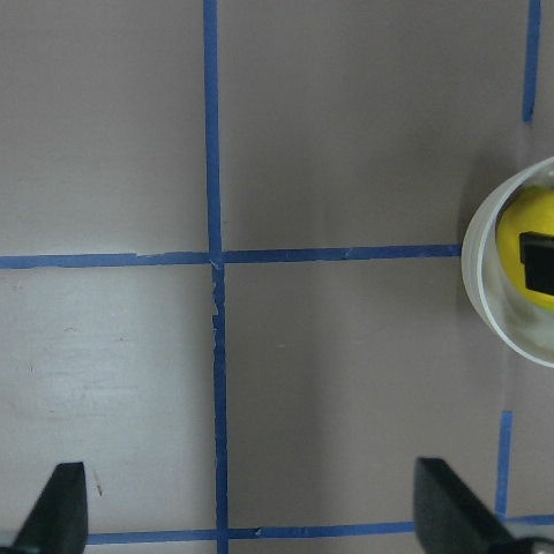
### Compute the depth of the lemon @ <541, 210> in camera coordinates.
37.7 centimeters.

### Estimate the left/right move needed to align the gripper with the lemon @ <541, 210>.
22.3 centimeters right.

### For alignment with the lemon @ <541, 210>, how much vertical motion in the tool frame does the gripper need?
8.1 centimeters up.

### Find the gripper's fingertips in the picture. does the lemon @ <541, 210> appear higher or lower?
Higher.

